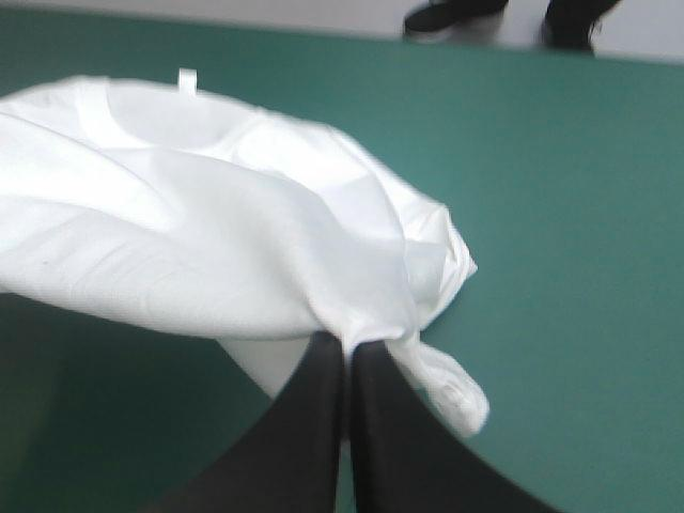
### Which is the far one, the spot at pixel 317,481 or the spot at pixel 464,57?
spot at pixel 464,57

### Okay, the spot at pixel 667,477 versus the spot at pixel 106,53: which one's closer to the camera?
spot at pixel 667,477

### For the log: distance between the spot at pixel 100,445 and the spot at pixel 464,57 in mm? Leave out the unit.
428

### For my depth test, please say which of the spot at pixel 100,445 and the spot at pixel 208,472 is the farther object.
spot at pixel 100,445

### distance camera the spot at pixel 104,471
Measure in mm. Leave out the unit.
372

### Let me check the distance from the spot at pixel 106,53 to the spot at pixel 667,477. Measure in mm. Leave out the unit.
568

